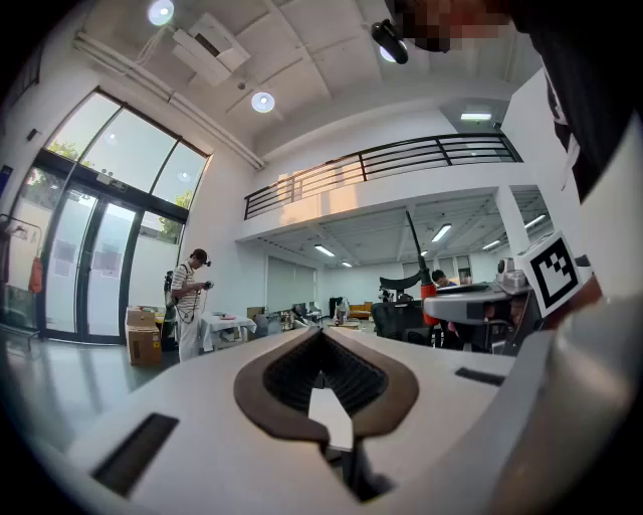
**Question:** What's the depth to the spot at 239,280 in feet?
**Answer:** ~11.6 feet

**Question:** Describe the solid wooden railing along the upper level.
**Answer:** The railing along the upper level isn't solid wood; it is made of dark horizontal bars with gaps between them.

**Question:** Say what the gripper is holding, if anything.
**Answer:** Nothing that can be seen.

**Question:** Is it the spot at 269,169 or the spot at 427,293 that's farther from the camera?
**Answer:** the spot at 269,169

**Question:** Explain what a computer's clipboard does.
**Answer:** It temporarily stores text, images or files that you cut or copy so you can paste them elsewhere.

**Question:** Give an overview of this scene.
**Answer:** This is a fisheye view of a bright, high-ceilinged indoor space with white walls, tall glass doors on the left and a mezzanine above. A person stands near some cardboard boxes by the doors, and desks and office equipment fill the area under the mezzanine. A black-and-white square marker is visible on the right, and part of another person is close to the camera at the top right.

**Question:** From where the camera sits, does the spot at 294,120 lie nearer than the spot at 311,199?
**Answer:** no

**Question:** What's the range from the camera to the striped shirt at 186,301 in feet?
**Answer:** ~4.8 feet

